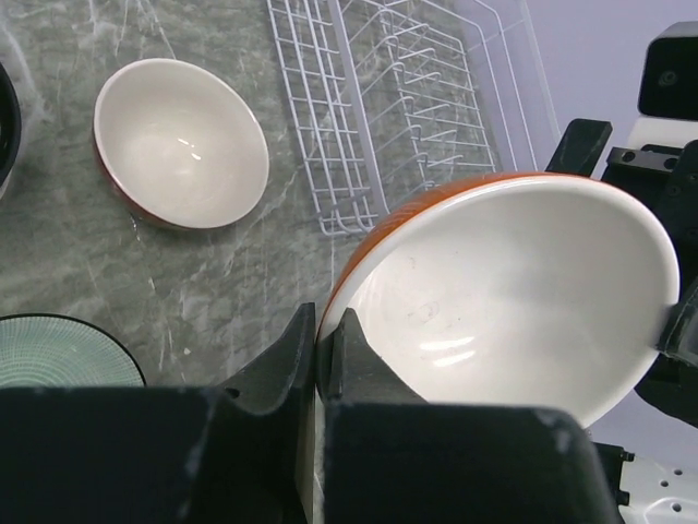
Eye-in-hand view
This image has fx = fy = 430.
In the comparison between point <227, 197> and point <623, 210>, the closer to the camera is point <623, 210>.
The straight-line distance between point <241, 437> and point <623, 210> is 0.12 m.
Point <241, 437> is at a depth of 0.04 m.
Judging by eye, point <444, 21> is 0.67 m from the camera.
